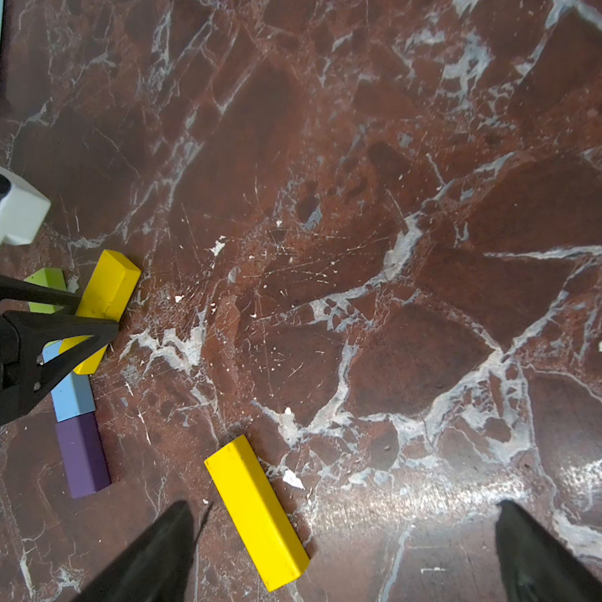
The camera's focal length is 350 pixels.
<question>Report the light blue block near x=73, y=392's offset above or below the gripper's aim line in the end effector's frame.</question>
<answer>It's 9.6 cm down.</answer>
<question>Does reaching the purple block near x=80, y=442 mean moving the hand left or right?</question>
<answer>Left!</answer>
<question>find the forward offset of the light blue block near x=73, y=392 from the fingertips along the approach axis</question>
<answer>The light blue block near x=73, y=392: 16.8 cm.</answer>
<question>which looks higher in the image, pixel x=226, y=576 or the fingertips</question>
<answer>The fingertips are higher in the image.</answer>
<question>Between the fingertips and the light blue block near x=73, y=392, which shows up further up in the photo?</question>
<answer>The light blue block near x=73, y=392 is further up in the photo.</answer>
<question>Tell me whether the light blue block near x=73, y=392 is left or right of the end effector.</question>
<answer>That's left.</answer>
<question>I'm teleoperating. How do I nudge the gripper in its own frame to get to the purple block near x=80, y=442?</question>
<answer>It's 21.8 cm left, 13.0 cm down and 15.0 cm forward in the gripper's frame.</answer>
